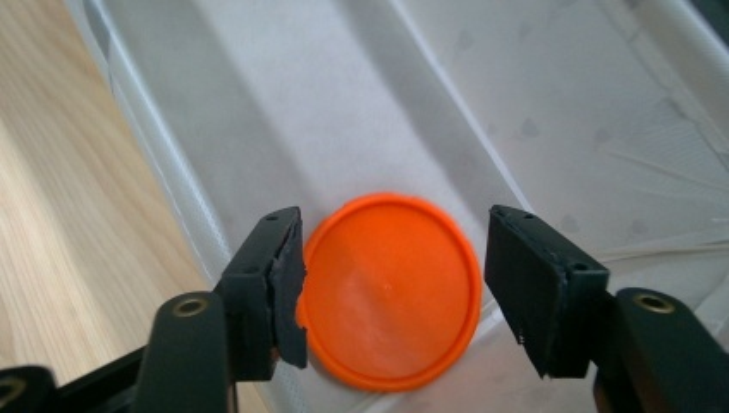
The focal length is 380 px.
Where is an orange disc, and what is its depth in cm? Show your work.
Location: (391, 300)
Endpoints: (379, 389), (401, 197)
Apparent size = √((401 − 379)² + (389 − 197)²) = 193 px
Actual size ≈ 14.5 cm
Depth = focal length × actual size / apparent size = 380 × 14.5 / 193 = 28.5 cm
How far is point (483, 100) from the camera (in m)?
0.357
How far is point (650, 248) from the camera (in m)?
0.270
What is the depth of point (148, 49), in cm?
31.3
